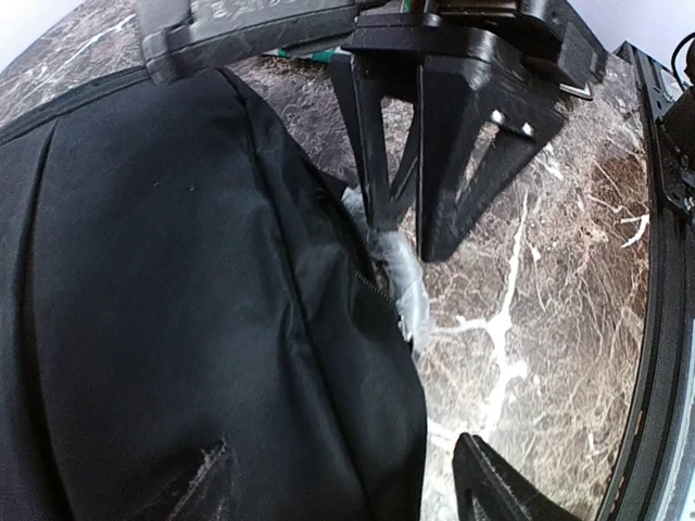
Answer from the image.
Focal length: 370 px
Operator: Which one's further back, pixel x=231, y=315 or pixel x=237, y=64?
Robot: pixel x=237, y=64
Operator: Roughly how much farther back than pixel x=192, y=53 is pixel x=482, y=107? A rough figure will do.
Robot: 3 centimeters
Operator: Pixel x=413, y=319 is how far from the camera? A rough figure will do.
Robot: 18 centimeters
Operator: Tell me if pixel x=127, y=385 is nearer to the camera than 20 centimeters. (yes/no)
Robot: yes
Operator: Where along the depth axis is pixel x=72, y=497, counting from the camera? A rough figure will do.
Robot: 11 centimeters
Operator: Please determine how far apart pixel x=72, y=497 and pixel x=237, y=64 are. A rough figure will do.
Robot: 31 centimeters
